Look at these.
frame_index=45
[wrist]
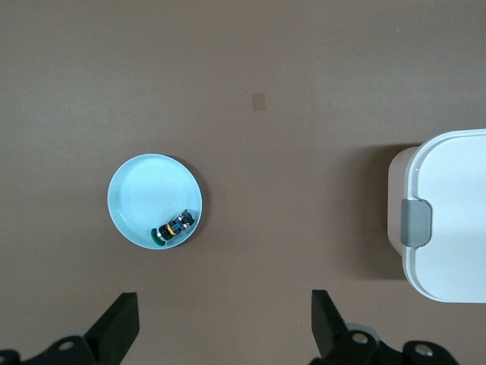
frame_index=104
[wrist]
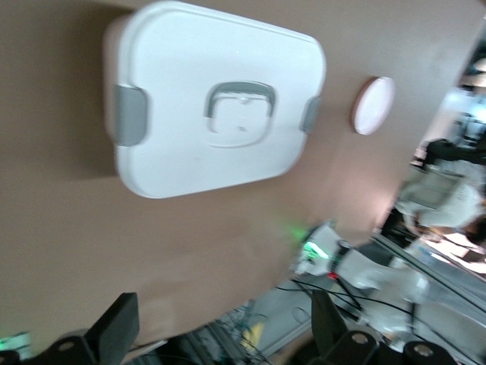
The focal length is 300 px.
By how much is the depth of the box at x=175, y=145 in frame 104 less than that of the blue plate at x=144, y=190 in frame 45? 0.192 m
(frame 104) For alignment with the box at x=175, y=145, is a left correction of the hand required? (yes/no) yes
